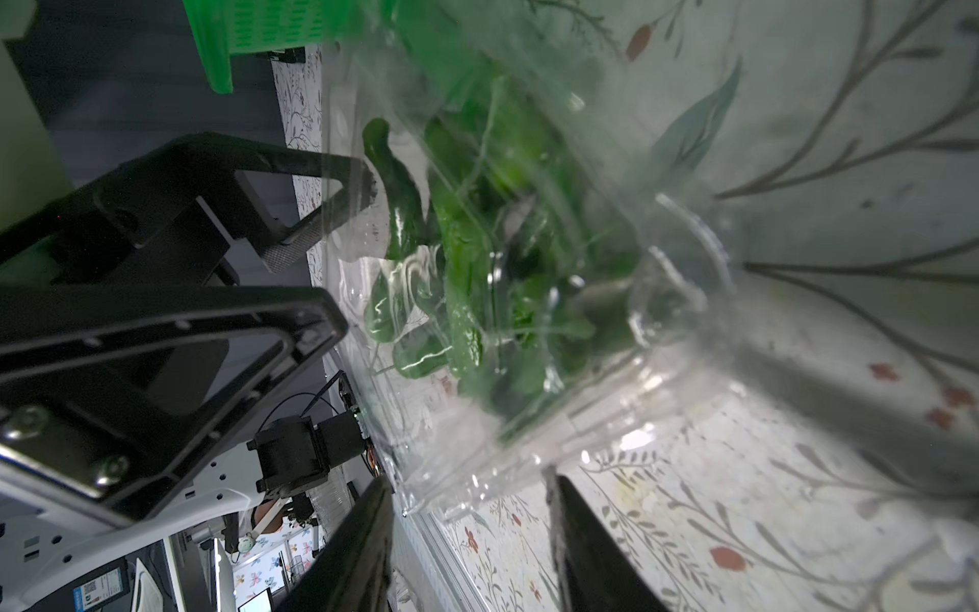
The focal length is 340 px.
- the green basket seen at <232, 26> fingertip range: 21.5 cm
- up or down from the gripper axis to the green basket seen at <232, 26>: up
